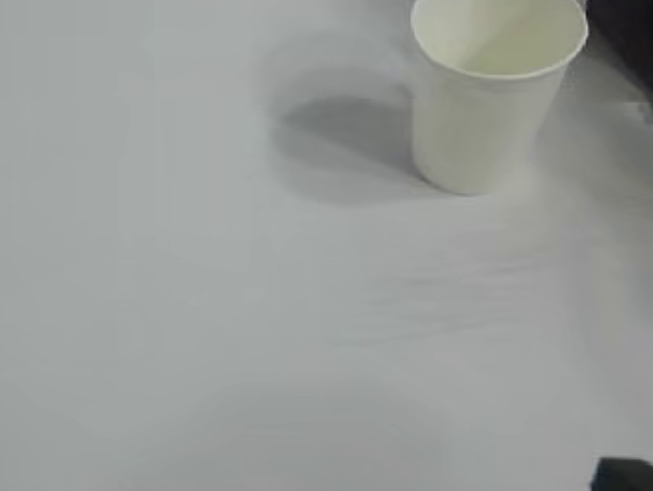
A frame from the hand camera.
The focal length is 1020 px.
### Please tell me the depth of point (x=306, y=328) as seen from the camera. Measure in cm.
Estimated at 45.4 cm.

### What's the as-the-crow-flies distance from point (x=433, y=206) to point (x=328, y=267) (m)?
~0.065 m

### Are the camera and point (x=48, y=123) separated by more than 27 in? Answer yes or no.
no

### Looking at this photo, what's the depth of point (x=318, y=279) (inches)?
18.6 in or so.

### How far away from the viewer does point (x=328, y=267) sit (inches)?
It's roughly 18.8 in from the lens.

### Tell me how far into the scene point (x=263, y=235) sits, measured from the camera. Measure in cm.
It's roughly 48.8 cm from the lens.

